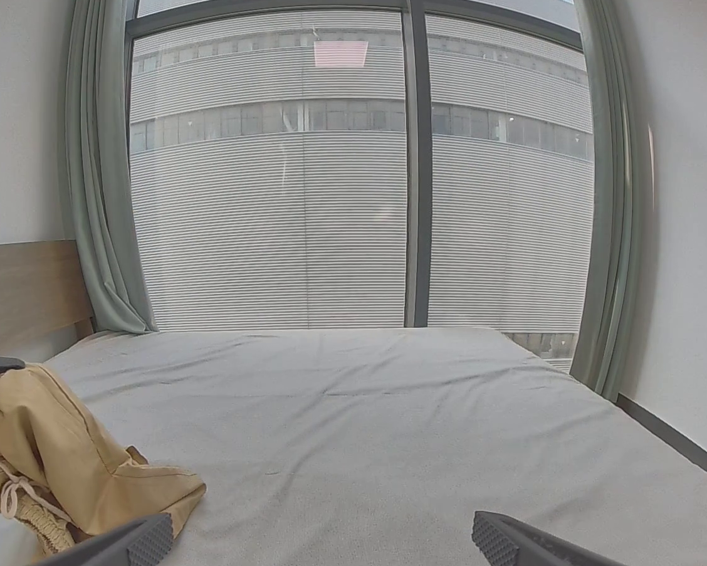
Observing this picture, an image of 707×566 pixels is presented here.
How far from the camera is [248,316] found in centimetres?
154.8

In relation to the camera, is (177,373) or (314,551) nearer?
(314,551)

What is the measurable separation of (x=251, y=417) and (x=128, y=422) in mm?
288

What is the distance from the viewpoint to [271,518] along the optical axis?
0.363 meters

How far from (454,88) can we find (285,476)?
5.633 ft

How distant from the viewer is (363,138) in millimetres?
1543

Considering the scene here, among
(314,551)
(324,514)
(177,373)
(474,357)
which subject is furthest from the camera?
(474,357)

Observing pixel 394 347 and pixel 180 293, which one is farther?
pixel 180 293

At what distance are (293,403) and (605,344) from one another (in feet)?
5.319

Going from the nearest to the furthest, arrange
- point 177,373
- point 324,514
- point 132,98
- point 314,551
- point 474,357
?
1. point 314,551
2. point 324,514
3. point 177,373
4. point 474,357
5. point 132,98

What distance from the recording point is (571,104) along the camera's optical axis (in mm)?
1513

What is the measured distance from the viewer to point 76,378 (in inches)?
30.61

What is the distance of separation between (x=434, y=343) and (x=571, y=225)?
1046 mm

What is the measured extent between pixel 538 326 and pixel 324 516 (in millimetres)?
1591

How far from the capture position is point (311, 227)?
1.555 m

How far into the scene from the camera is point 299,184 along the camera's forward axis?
1.534 meters

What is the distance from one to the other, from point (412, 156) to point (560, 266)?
93.3 cm

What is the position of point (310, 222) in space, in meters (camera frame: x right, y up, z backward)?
(-0.200, 0.289, -1.554)

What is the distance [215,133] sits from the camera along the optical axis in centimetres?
147.0

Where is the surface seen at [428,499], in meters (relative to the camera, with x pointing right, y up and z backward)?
(0.120, -0.314, -0.410)

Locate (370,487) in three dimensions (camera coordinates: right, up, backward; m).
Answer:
(0.031, -0.310, -0.436)

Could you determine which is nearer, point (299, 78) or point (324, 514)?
point (324, 514)

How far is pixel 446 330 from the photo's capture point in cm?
143.5
